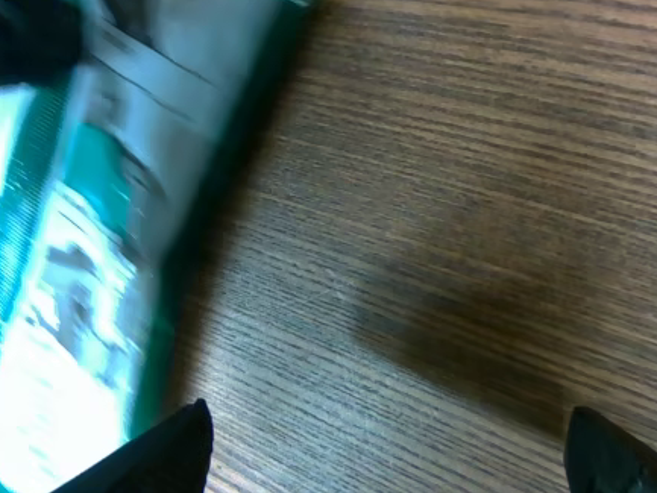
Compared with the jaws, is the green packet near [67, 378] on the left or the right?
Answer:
Left
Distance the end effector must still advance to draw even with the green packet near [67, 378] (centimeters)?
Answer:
Around 5.2 centimeters
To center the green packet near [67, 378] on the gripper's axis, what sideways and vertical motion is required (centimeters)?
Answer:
10.2 centimeters to the left and 3.1 centimeters down
